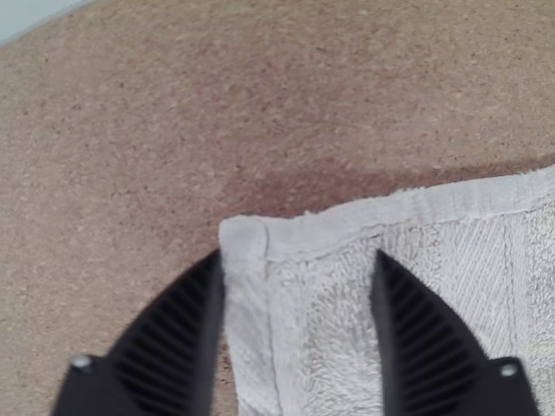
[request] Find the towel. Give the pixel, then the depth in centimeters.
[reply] (330, 320), 12.5 centimetres
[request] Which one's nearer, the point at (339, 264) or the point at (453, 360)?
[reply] point at (453, 360)
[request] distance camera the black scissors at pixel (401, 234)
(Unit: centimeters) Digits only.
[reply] Not in the image
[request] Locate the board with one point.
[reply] (129, 130)
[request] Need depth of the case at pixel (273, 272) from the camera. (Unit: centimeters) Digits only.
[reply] Not in view
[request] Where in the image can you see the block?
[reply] No block in view
